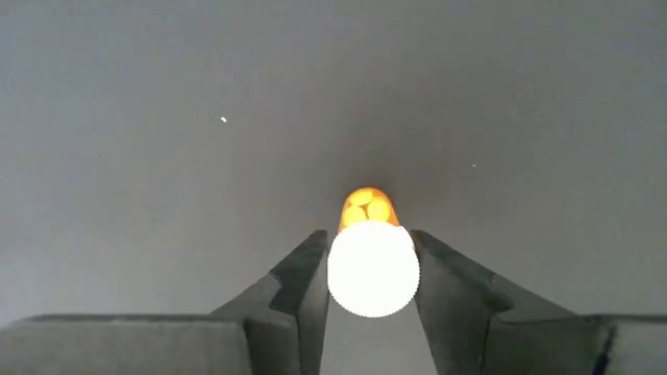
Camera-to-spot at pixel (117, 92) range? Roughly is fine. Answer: About 16 cm.
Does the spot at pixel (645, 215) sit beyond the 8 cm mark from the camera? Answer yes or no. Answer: Yes.
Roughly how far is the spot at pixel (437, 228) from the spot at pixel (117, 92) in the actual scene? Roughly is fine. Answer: About 17 cm.
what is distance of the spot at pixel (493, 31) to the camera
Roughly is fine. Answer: About 14 cm.
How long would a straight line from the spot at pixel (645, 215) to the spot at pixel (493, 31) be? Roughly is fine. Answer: About 11 cm.
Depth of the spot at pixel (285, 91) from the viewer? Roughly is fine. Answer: About 15 cm.
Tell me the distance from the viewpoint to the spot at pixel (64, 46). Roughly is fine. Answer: About 16 cm.
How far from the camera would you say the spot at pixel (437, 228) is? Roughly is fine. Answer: About 16 cm.
